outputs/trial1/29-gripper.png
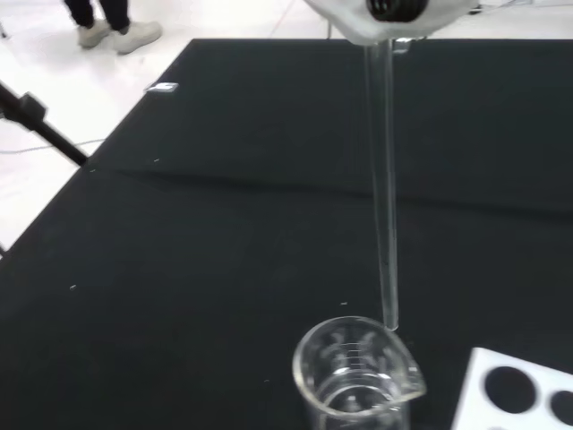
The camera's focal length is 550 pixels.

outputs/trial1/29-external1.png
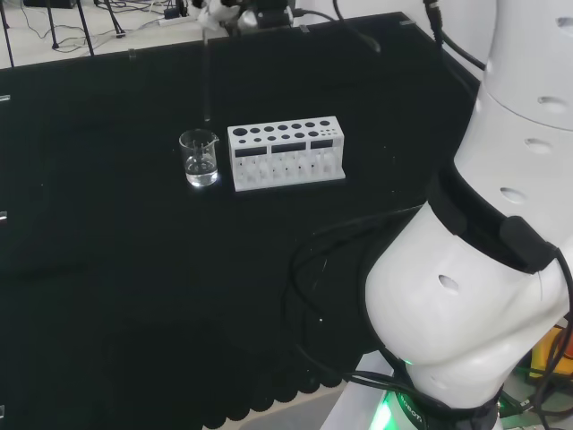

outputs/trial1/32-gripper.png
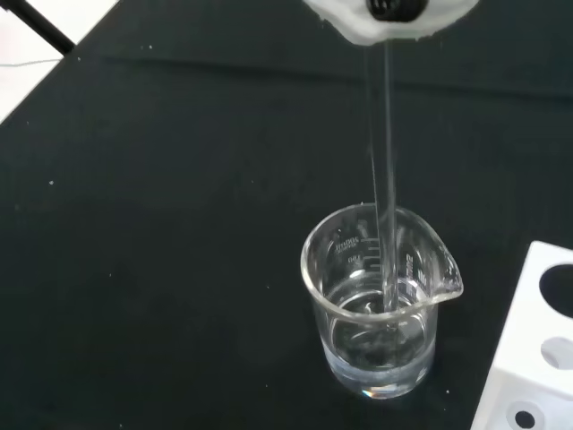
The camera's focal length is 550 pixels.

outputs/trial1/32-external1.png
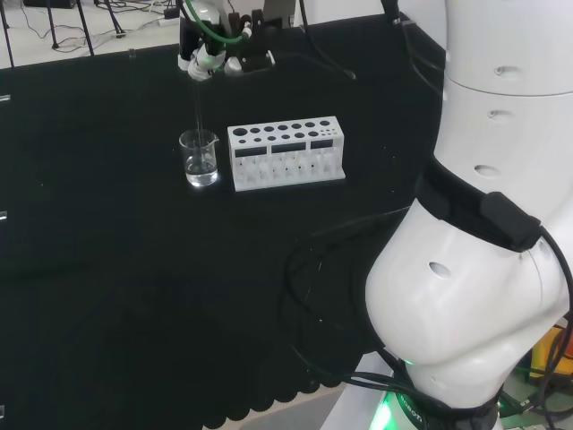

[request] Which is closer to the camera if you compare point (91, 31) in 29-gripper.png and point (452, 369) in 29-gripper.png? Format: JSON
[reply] {"result": "point (452, 369) in 29-gripper.png"}
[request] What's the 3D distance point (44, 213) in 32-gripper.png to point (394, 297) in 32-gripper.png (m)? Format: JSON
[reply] {"result_m": 0.30}
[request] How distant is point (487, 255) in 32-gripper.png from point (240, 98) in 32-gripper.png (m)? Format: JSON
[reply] {"result_m": 0.27}
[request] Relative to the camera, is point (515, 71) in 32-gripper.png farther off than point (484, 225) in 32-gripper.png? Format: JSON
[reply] {"result": true}
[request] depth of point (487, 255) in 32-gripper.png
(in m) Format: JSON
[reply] {"result_m": 0.37}
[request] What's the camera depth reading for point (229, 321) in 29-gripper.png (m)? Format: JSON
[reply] {"result_m": 0.49}
